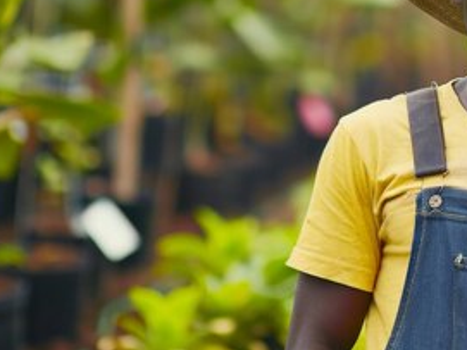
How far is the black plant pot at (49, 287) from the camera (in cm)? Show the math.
Opposite edges: (47, 241), (47, 343)
Real span ≈ 36.1 cm
Apparent span = 343 − 241 = 102 px
Focal length ≈ 1270 px
Distance from the camera = focal length × real span ÷ apparent span = 1270 × 36.1 ÷ 102 = 449.5 cm
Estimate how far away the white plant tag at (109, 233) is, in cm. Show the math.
Opposite edges: (88, 203), (132, 254)
Real span ≈ 19.7 cm
Apparent span = √((132 − 88)² + (254 − 203)²) = 67 px
Distance from the camera = focal length × real span ÷ apparent span = 1270 × 19.7 ÷ 67 = 373.4 cm
